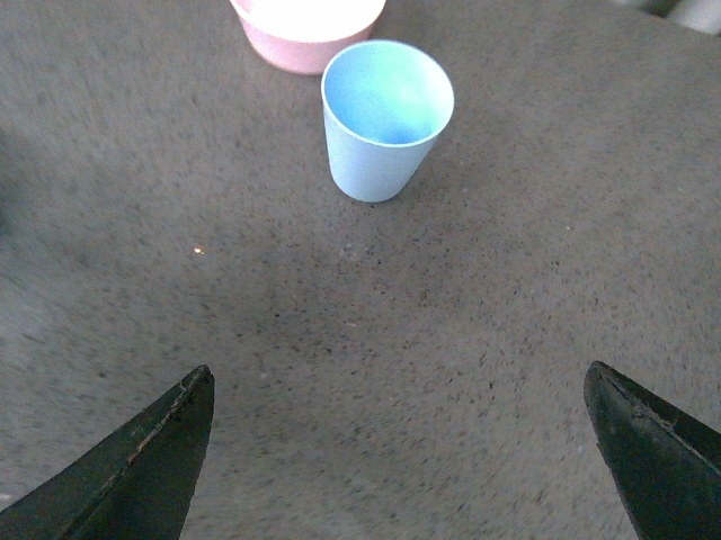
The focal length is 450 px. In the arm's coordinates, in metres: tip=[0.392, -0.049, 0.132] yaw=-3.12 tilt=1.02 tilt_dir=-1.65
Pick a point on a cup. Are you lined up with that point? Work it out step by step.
Cup: at (386, 92)
Where the gripper would land if lowered vertically: (317, 458)
Offset right in the image ≈ 0.024 m
Offset up in the image ≈ 0.218 m
Image right, in the arm's axes = (cos(yaw), sin(yaw)) = (cos(-3.12), sin(-3.12)) = (-1.000, -0.022)
Image up, in the arm's axes = (-sin(yaw), cos(yaw)) = (0.022, -1.000)
Move = offset right × image right + offset up × image up = 0.024 × (-1.000, -0.022) + 0.218 × (0.022, -1.000) = (-0.019, -0.219) m
New position = tip + move = (0.392, -0.049) + (-0.019, -0.219) = (0.373, -0.268) m
Length of the move = √((-0.019)² + (-0.219)²) = 0.220 m
Lined up (within 0.02 m)? 0.220 ≥ 0.02, so no
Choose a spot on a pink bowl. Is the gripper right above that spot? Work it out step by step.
Pink bowl: at (294, 50)
Where the gripper would land if lowered vertically: (317, 458)
Offset right in the image ≈ -0.040 m
Offset up in the image ≈ 0.270 m
Image right, in the arm's axes = (cos(yaw), sin(yaw)) = (cos(-3.12), sin(-3.12)) = (-1.000, -0.022)
Image up, in the arm's axes = (-sin(yaw), cos(yaw)) = (0.022, -1.000)
Move = offset right × image right + offset up × image up = -0.040 × (-1.000, -0.022) + 0.270 × (0.022, -1.000) = (0.046, -0.269) m
New position = tip + move = (0.392, -0.049) + (0.046, -0.269) = (0.438, -0.318) m
Length of the move = √(0.046² + (-0.269)²) = 0.273 m
Lined up (within 0.02 m)? 0.273 ≥ 0.02, so no
